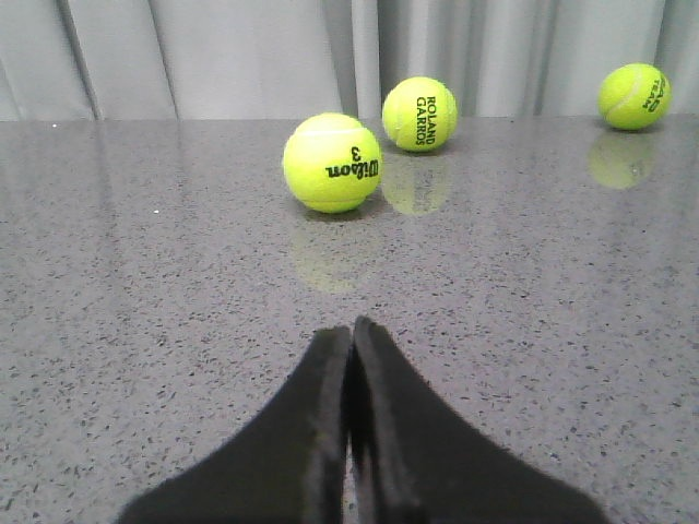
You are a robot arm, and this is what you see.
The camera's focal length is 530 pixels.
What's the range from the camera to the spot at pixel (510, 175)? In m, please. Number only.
0.444
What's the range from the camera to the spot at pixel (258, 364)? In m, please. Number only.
0.232
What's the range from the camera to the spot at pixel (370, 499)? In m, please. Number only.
0.082
